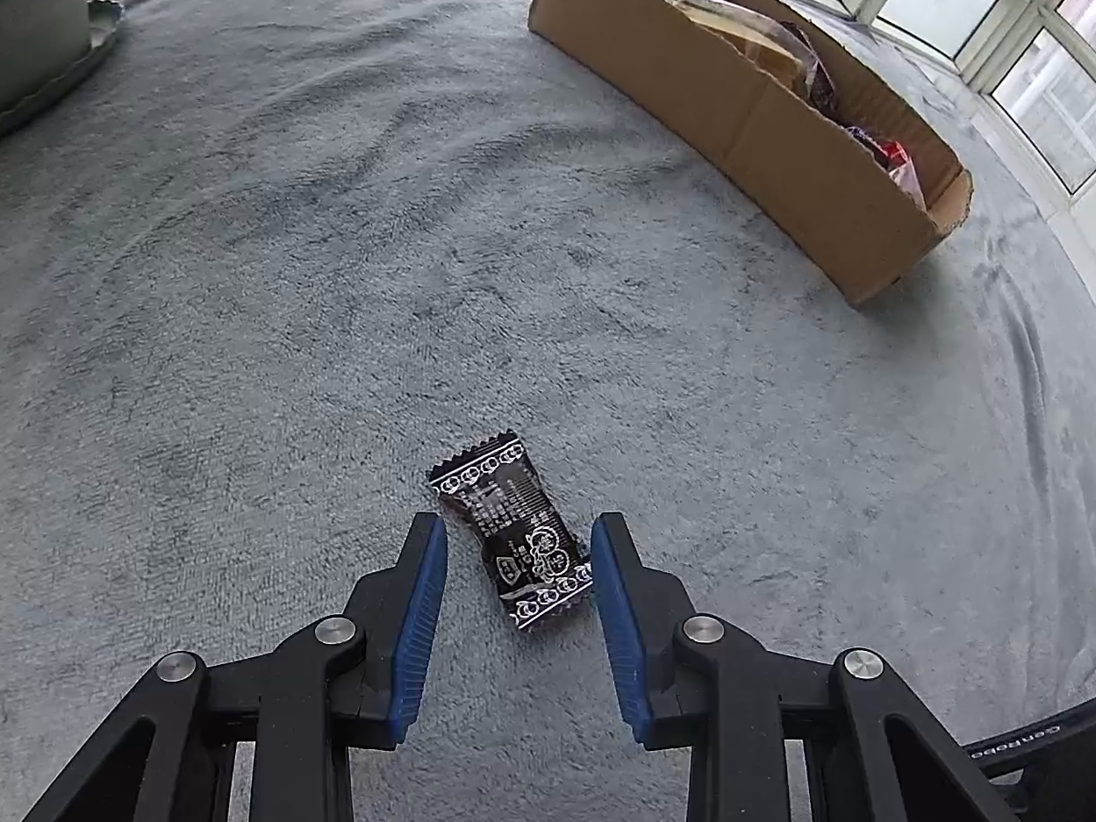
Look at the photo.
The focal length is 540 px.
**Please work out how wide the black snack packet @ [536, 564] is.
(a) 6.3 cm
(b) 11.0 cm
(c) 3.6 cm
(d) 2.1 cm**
(d)

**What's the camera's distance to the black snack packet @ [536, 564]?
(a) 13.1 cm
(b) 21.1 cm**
(a)

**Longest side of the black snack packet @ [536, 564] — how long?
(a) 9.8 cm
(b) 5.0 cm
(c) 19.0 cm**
(b)

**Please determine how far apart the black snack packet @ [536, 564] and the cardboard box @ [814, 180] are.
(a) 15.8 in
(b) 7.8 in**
(b)

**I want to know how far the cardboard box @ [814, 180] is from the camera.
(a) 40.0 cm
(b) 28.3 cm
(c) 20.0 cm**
(c)

